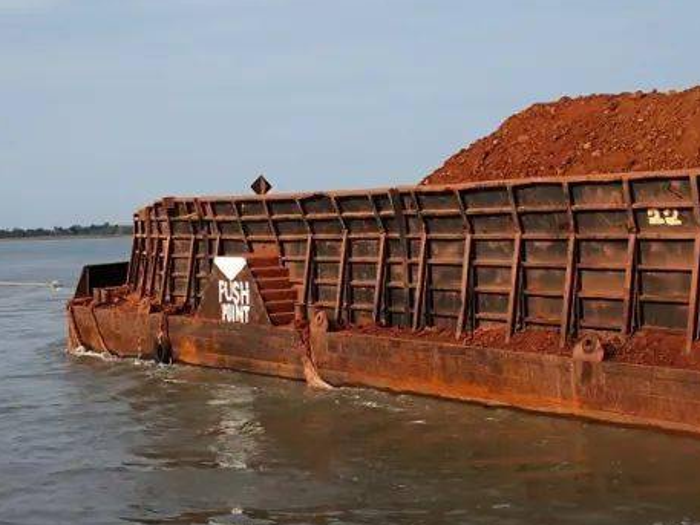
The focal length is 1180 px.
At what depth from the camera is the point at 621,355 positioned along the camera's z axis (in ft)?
56.7

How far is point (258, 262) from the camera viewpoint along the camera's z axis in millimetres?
25004

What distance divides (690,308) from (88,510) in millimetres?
8557

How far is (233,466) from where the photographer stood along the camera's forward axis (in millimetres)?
15974

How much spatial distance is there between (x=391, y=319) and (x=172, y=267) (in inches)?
347

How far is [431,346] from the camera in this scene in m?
19.9

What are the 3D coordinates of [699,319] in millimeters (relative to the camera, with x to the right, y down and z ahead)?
(4840, 770, 16675)

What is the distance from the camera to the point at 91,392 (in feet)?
78.3

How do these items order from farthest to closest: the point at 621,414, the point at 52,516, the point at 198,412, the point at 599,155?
the point at 599,155
the point at 198,412
the point at 621,414
the point at 52,516

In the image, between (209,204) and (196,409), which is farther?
(209,204)

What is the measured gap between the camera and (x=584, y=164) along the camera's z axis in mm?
26748

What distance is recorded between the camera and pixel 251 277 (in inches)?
977

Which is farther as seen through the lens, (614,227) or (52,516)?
(614,227)

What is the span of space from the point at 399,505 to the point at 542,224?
717 centimetres

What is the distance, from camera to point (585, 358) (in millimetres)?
17203

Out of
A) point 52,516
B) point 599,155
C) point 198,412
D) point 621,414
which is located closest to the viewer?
point 52,516

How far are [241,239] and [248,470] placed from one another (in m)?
11.4

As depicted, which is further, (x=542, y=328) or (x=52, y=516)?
(x=542, y=328)

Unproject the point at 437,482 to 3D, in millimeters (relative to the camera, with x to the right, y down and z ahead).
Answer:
(1032, 2613, 14355)

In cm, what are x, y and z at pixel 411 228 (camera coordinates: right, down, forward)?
(112, -63, 2180)

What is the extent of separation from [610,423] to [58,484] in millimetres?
7609

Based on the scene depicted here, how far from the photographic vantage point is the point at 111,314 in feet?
97.8

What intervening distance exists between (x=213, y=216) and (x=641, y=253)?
12.2 metres
